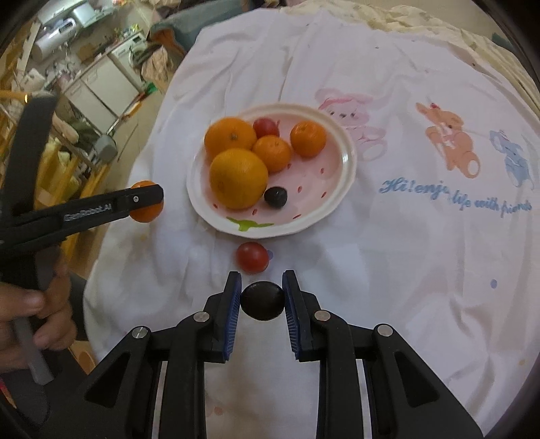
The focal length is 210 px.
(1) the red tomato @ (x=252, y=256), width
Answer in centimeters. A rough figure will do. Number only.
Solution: 3
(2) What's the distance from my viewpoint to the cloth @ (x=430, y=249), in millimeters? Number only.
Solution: 145
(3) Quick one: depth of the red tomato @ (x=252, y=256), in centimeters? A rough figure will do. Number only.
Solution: 19
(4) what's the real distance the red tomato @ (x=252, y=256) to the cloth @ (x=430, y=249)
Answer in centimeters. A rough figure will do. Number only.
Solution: 17
